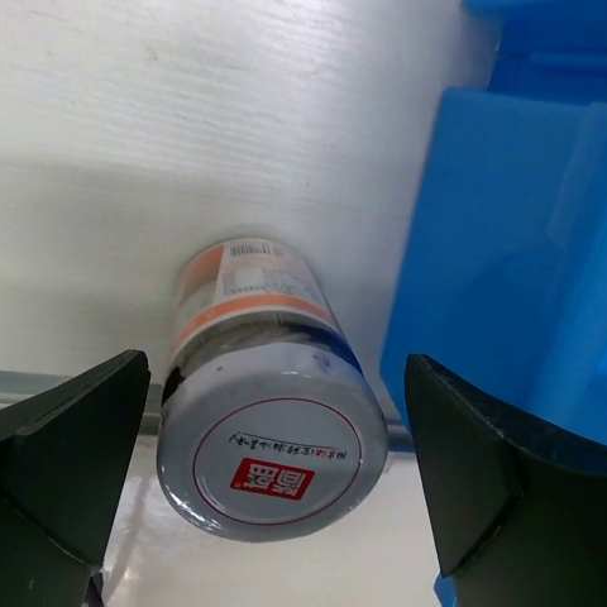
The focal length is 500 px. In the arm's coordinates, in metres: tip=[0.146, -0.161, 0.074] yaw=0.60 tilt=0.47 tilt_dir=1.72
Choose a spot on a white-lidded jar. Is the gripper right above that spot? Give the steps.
White-lidded jar: at (273, 441)
Going straight down, the gripper lands at: (273, 364)
Error right in the image ≈ -0.006 m
Error up in the image ≈ 0.000 m
Image right, in the arm's axes = (cos(yaw), sin(yaw)) = (cos(0.60), sin(0.60)) = (0.825, 0.565)
Image up, in the arm's axes = (-sin(yaw), cos(yaw)) = (-0.565, 0.825)
Move = error right * image right + error up * image up = -0.006 * (0.825, 0.565) + 0.000 * (-0.565, 0.825) = (-0.005, -0.003) m
New position = tip + move = (0.146, -0.161) + (-0.005, -0.003) = (0.141, -0.164) m
Distance to move = sqrt((-0.005)^2 + (-0.003)^2) = 0.006 m
Lined up (within 0.02 m)? 0.006 < 0.02, so yes
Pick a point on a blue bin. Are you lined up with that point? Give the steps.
Blue bin: at (546, 281)
Going straight down, the gripper lands at: (273, 364)
Error right in the image ≈ 0.052 m
Error up in the image ≈ 0.040 m
Image right, in the arm's axes = (cos(yaw), sin(yaw)) = (cos(0.60), sin(0.60)) = (0.825, 0.565)
Image up, in the arm's axes = (-sin(yaw), cos(yaw)) = (-0.565, 0.825)
Move = error right * image right + error up * image up = 0.052 * (0.825, 0.565) + 0.040 * (-0.565, 0.825) = (0.020, 0.062) m
New position = tip + move = (0.146, -0.161) + (0.020, 0.062) = (0.166, -0.099) m
Distance to move = sqrt(0.020^2 + 0.062^2) = 0.065 m
Lined up (within 0.02 m)? 0.065 >= 0.02, so no
